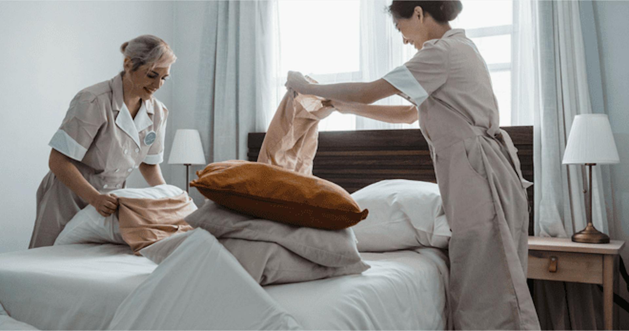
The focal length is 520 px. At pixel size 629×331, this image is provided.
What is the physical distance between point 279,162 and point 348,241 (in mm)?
709

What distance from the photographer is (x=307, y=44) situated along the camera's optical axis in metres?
3.59

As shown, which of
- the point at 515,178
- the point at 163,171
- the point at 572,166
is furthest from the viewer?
the point at 163,171

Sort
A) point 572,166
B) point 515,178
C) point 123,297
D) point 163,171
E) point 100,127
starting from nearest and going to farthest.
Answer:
point 123,297, point 515,178, point 100,127, point 572,166, point 163,171

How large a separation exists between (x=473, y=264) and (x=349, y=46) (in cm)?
218

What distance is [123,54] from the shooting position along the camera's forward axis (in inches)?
82.5

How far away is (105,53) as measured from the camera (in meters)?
3.49

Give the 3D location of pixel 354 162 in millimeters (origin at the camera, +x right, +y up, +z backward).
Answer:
(240, 20, -3096)

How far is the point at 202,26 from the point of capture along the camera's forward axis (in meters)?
3.84

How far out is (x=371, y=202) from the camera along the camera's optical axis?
1.99 meters

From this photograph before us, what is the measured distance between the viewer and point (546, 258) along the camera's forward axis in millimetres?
2434

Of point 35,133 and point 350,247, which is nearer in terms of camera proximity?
point 350,247

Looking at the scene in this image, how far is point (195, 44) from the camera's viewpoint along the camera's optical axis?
397cm

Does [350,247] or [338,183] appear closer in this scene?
[350,247]

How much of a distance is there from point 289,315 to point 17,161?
8.41 feet

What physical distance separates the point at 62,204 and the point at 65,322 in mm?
886

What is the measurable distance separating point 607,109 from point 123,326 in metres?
2.62

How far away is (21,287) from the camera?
1421 millimetres

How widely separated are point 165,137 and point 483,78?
2.91m

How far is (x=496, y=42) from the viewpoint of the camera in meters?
3.02

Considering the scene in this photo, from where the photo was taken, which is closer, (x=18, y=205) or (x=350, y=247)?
(x=350, y=247)

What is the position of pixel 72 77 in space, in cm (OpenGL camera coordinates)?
(-152, 55, -325)

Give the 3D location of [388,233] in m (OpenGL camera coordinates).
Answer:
(0.27, -0.24, -1.86)
